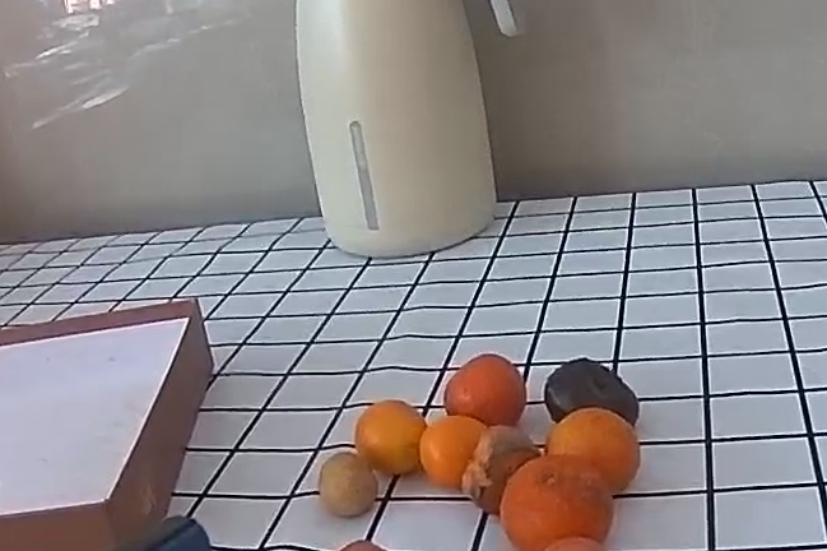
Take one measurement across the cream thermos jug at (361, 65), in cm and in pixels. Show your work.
True size ≈ 12.8 cm
Endpoints: (297, 73), (475, 53)
Apparent size = √((475 − 297)² + (73 − 53)²) = 179 px
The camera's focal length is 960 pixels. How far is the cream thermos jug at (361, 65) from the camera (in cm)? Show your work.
Depth = focal length × true size / apparent size = 960 × 12.8 / 179 = 68.6 cm
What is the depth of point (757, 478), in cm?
39.3
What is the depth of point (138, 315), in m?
0.534
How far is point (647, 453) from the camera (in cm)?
42.2
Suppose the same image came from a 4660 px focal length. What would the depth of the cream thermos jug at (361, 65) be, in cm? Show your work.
Depth = focal length × true size / apparent size = 4660 × 12.8 / 179 = 333.2 cm
